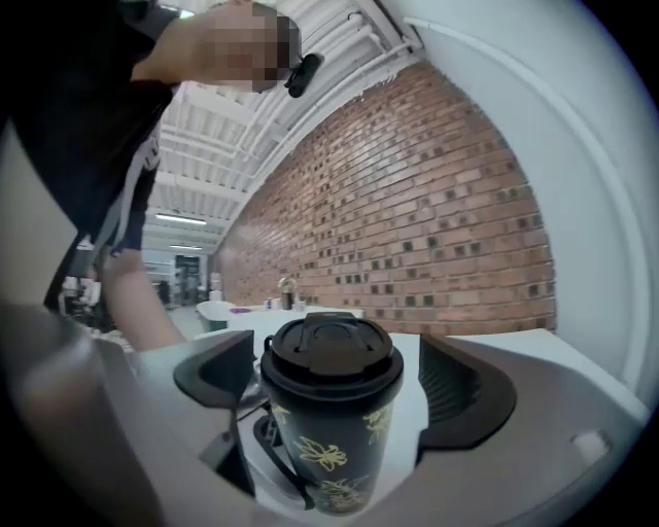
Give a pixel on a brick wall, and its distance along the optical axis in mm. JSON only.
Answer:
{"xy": [443, 207], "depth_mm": 545}

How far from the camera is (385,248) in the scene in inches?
28.93

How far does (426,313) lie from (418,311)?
0.037 m

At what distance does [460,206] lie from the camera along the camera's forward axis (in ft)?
1.630

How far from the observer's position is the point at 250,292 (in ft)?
7.533

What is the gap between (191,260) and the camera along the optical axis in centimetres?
355.7

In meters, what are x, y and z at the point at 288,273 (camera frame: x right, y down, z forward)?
(-0.406, 0.142, 1.389)

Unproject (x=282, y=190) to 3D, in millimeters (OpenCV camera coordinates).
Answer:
(-513, -673, 1472)

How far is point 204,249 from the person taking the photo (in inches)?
146.97

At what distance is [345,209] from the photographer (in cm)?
90.8

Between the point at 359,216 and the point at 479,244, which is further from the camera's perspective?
the point at 359,216

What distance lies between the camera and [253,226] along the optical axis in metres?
2.108

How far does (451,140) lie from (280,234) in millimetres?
1470

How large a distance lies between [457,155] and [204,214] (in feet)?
15.106

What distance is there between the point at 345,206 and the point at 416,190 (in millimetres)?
414

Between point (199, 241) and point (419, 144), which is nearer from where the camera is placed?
point (419, 144)

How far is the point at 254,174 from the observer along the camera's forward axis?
1892 mm

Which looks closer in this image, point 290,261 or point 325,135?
point 325,135
